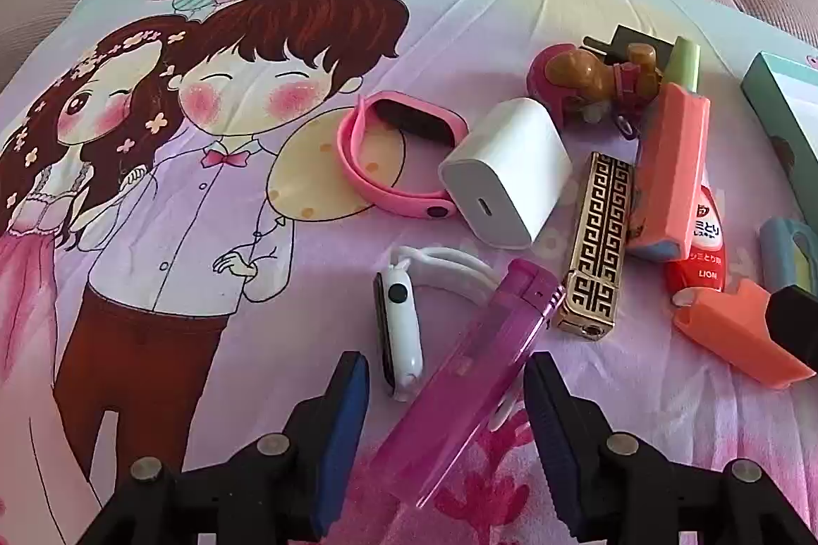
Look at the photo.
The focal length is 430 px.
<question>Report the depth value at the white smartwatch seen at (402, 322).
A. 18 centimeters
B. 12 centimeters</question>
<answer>B.</answer>
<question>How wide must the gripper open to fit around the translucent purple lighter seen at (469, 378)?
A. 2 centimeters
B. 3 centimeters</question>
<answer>A.</answer>
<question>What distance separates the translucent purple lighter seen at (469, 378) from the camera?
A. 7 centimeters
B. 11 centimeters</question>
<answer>B.</answer>
